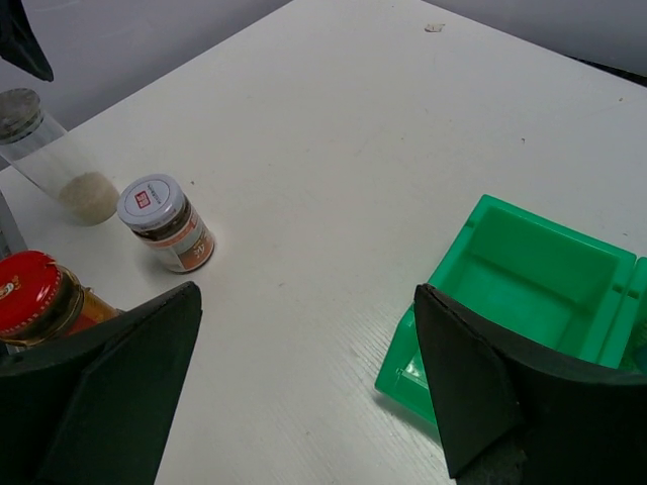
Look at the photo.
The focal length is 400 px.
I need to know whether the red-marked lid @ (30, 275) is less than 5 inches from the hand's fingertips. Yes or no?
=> No.
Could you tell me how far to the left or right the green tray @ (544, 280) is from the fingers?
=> Right: 8.0 inches.
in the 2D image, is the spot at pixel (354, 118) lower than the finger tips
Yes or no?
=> No.
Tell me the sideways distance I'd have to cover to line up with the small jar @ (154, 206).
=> Left: 6.0 inches.
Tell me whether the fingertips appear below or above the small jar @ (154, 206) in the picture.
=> Below.
